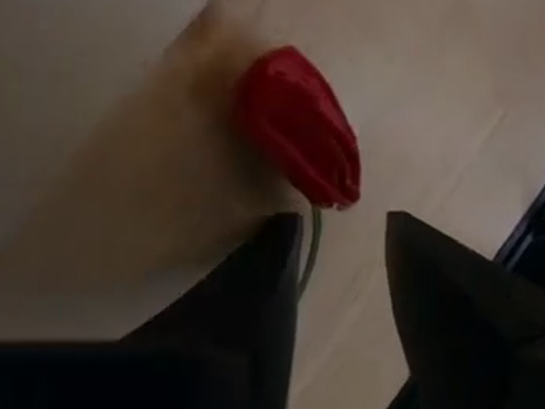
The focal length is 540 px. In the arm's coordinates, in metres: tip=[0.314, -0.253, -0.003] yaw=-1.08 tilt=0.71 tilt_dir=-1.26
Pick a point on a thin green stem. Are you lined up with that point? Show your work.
Thin green stem: at (313, 237)
Going straight down, the gripper lands at: (336, 238)
Error right in the picture ≈ -0.006 m
Error up in the picture ≈ 0.003 m
Picture right, in the arm's axes = (cos(yaw), sin(yaw)) = (cos(-1.08), sin(-1.08)) = (0.471, -0.882)
Picture up, in the arm's axes = (-sin(yaw), cos(yaw)) = (0.882, 0.471)
Move = error right * picture right + error up * picture up = -0.006 * (0.471, -0.882) + 0.003 * (0.882, 0.471) = (0.000, 0.007) m
Goal = tip + move = (0.314, -0.253) + (0.000, 0.007) = (0.314, -0.246) m
Length of the move = sqrt(0.000^2 + 0.007^2) = 0.007 m
Lined up (within 0.02 m)? 0.007 < 0.02, so yes
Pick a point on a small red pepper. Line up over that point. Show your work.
Small red pepper: at (299, 129)
Going straight down, the gripper lands at: (336, 238)
Error right in the picture ≈ -0.015 m
Error up in the picture ≈ 0.031 m
Picture right, in the arm's axes = (cos(yaw), sin(yaw)) = (cos(-1.08), sin(-1.08)) = (0.471, -0.882)
Picture up, in the arm's axes = (-sin(yaw), cos(yaw)) = (0.882, 0.471)
Move = error right * picture right + error up * picture up = -0.015 * (0.471, -0.882) + 0.031 * (0.882, 0.471) = (0.020, 0.028) m
Goal = tip + move = (0.314, -0.253) + (0.020, 0.028) = (0.334, -0.225) m
Length of the move = sqrt(0.020^2 + 0.028^2) = 0.034 m
Lined up already (within 0.02 m)? 0.034 >= 0.02, so no
